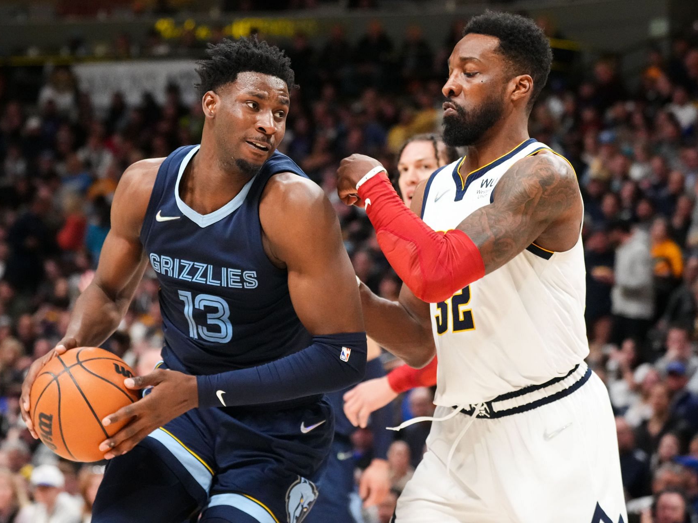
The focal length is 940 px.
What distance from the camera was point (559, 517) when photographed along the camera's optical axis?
3.37 meters

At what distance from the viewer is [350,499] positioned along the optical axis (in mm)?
4930

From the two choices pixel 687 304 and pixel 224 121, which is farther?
pixel 687 304

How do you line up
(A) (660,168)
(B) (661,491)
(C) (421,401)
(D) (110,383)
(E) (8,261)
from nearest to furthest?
(D) (110,383), (B) (661,491), (C) (421,401), (A) (660,168), (E) (8,261)

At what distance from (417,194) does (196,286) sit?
111cm

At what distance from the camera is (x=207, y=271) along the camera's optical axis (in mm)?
3431

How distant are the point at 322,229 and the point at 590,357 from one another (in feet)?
22.7

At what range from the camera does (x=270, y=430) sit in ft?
11.5

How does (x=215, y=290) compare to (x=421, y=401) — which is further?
(x=421, y=401)

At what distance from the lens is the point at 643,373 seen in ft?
29.4

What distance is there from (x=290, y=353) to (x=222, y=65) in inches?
44.1

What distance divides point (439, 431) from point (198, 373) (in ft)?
3.30

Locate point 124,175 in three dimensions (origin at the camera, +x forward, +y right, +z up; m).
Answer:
(3.76, -0.90, 0.34)

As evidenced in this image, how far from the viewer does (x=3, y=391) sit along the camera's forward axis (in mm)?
11276

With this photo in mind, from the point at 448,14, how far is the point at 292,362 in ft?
51.1

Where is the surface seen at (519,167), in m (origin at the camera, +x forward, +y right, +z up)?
(3.49, 0.63, 0.35)

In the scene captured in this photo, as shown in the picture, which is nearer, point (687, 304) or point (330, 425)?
point (330, 425)

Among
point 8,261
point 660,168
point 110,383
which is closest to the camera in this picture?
point 110,383

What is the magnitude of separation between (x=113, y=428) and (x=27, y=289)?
11869 millimetres

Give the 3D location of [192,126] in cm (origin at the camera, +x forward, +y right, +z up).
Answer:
(1622, -270, 234)

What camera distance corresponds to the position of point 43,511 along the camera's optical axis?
809 cm

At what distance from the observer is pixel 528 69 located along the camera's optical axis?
12.2 feet

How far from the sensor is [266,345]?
3514 mm
